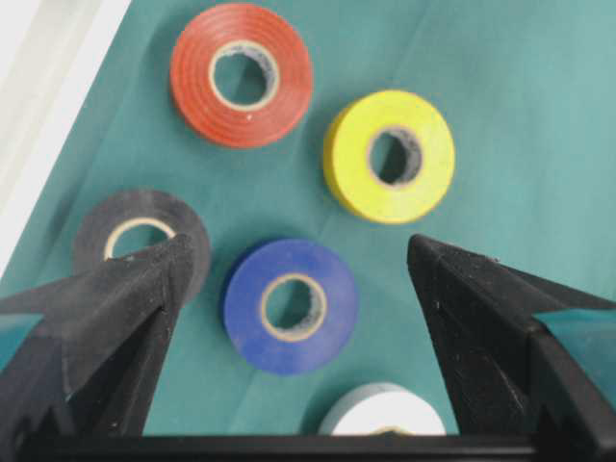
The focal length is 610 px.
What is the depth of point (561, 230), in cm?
40.2
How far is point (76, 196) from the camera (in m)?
0.314
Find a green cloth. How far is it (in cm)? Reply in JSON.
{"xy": [518, 74], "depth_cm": 38.6}
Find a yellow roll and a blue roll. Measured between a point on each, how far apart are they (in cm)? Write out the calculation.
Yellow roll: at (397, 113), depth ≈ 34.4 cm
Blue roll: at (300, 348), depth ≈ 33.5 cm
Offset in the image plane ≈ 14.1 cm
Depth offset = 34.4 − 33.5 = 0.9 cm
Distance = √(offset in the image plane² + depth offset²) = √(14.1² + 0.9²) = 14.1 cm
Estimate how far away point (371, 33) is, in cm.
35.6
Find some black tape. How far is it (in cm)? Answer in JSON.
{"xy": [125, 206], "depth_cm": 30.4}
